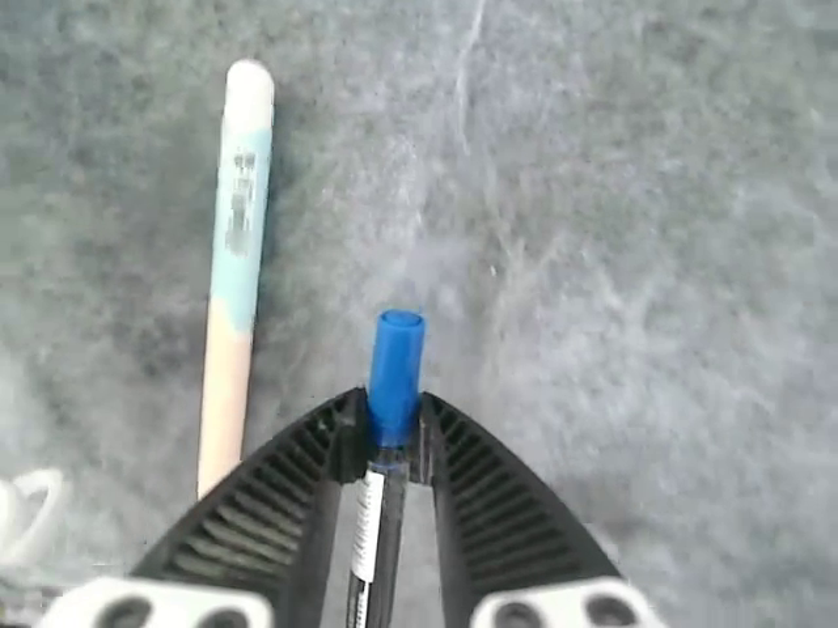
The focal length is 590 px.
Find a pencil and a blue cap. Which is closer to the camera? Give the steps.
Pencil: at (237, 250), depth ~ 15.7 cm
Blue cap: at (394, 360), depth ~ 12.4 cm
Compare the depths: 12.4 < 15.7
Closer to the camera: blue cap
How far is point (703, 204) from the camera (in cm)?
15.9
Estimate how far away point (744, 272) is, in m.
0.16
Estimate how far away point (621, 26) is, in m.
0.15
